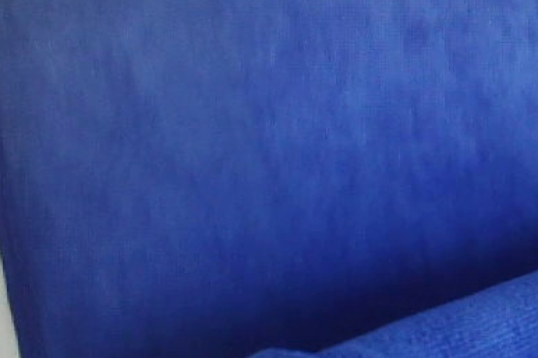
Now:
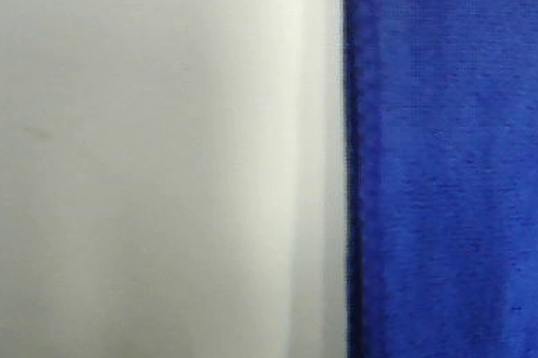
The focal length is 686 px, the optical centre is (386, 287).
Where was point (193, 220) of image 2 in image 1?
out of view
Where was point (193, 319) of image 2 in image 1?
out of view
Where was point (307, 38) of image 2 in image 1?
out of view
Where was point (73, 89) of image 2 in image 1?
out of view
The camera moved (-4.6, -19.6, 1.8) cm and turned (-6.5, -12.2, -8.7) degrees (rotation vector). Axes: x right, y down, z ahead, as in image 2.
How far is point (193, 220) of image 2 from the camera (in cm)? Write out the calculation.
Same point in image 1: out of view, so can't triangulate
Depth by eye ≈ 12.8 cm
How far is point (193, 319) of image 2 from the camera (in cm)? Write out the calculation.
Same point in image 1: out of view, so can't triangulate
Depth by eye ≈ 13.0 cm
